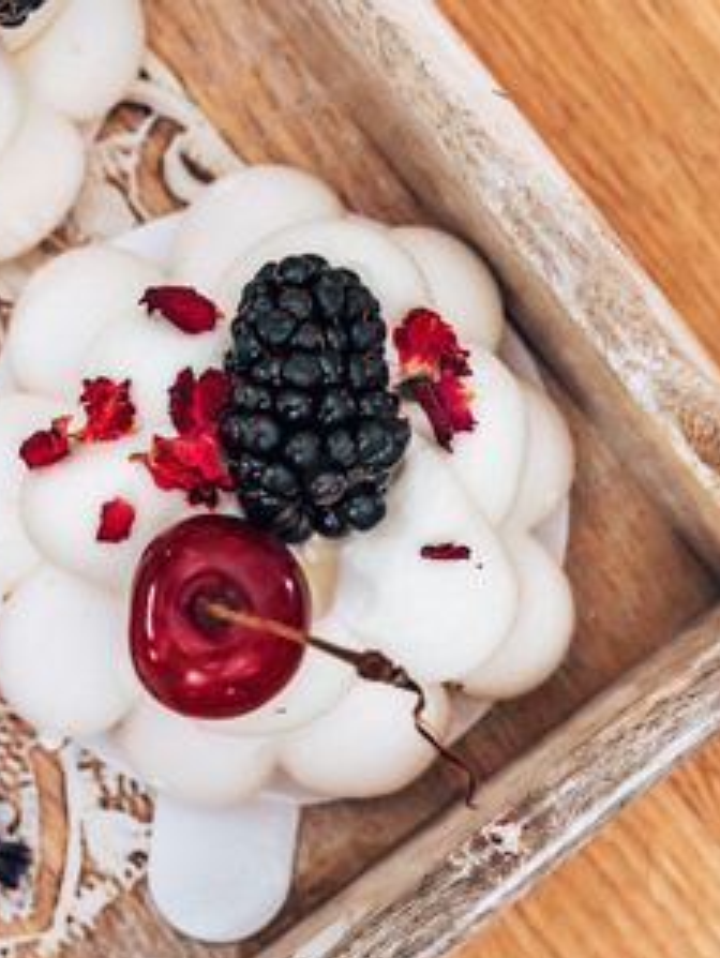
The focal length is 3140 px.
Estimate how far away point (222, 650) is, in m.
0.342
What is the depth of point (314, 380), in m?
0.343
